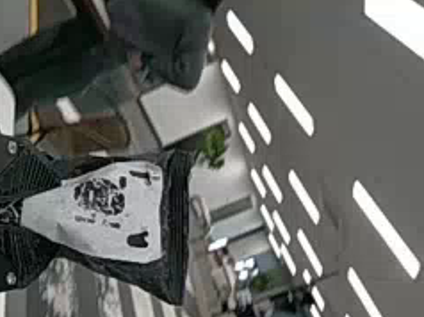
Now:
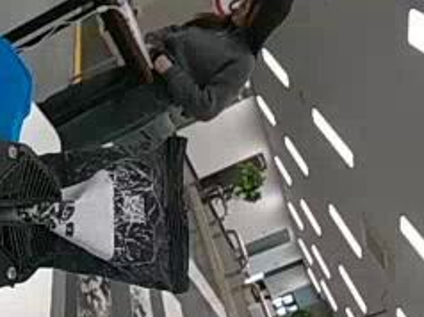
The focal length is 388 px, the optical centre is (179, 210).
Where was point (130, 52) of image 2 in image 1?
[87, 9]
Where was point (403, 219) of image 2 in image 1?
[357, 185]
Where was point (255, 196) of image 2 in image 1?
[219, 164]
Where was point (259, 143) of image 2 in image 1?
[223, 108]
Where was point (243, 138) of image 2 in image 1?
[207, 102]
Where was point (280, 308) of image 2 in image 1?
[242, 273]
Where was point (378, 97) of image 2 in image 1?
[337, 65]
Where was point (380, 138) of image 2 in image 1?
[338, 106]
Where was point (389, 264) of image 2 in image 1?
[343, 228]
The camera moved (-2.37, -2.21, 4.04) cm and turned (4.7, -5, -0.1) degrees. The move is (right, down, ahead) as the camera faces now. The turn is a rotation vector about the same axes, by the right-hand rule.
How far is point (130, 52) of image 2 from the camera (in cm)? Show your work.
Match in image 1: (87, 9)
Lens distortion: small
With the camera's turn undone = (87, 9) rotated by (-4.7, 5, 0.1) degrees = (125, 51)
Parallax in x = 125 − 130 = -5 px, too small to triangulate
Depth by eye ≈ 134.2 cm
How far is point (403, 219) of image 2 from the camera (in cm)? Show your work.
Match in image 1: (357, 185)
Lens distortion: small
With the camera's turn undone = (357, 185) rotated by (-4.7, 5, 0.1) degrees = (399, 217)
Parallax in x = 399 − 403 = -4 px, too small to triangulate
Depth by eye ≈ 407.3 cm
